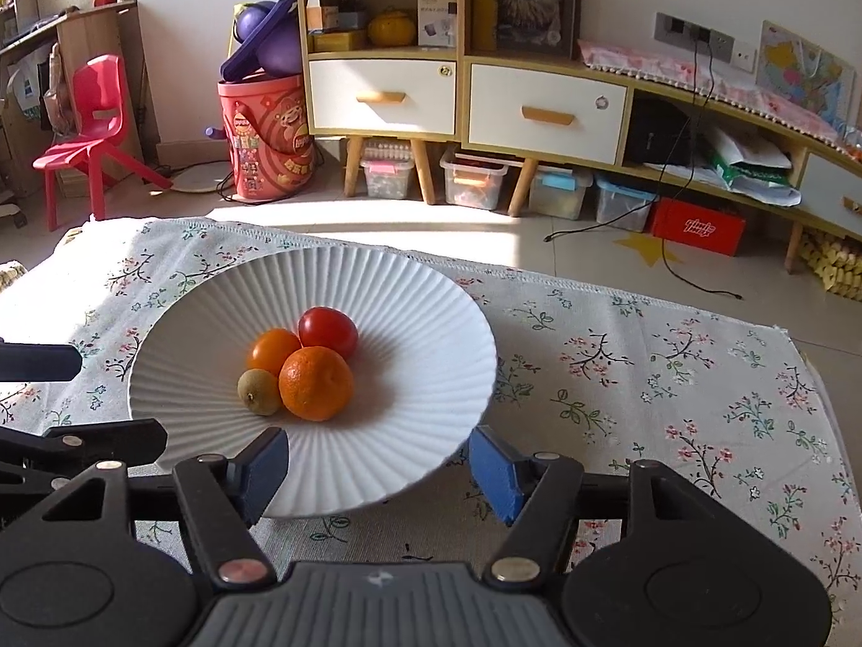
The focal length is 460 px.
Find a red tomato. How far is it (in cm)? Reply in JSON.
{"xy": [328, 328], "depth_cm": 26.6}
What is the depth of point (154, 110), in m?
1.437
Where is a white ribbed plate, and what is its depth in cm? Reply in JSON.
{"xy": [425, 358], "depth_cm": 26.7}
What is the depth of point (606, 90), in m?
0.823
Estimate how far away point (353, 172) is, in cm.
117.4
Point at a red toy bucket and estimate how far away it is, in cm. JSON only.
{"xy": [266, 126], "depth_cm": 110.8}
